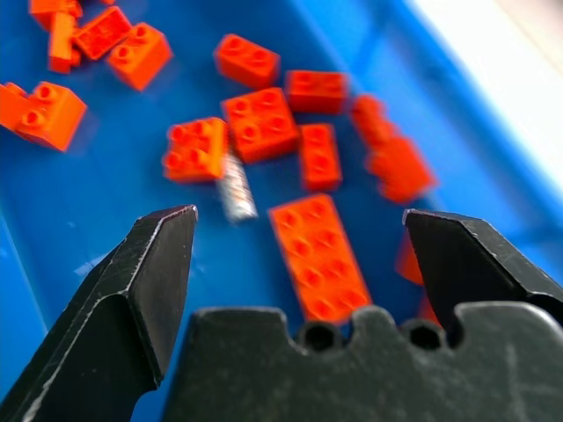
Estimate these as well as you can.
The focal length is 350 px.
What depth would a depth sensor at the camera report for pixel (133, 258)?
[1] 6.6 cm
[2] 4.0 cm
1
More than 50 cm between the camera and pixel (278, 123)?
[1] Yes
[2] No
2
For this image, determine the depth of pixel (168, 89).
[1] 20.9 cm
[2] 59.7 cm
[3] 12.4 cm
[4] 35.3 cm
1
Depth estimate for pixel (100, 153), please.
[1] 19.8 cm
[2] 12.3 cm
1
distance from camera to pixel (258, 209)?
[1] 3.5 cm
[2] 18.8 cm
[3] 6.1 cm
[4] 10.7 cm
2
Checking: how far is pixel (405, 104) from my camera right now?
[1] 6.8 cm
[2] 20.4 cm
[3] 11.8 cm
2
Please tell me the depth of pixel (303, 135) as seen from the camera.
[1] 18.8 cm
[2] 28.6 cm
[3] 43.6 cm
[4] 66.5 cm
1
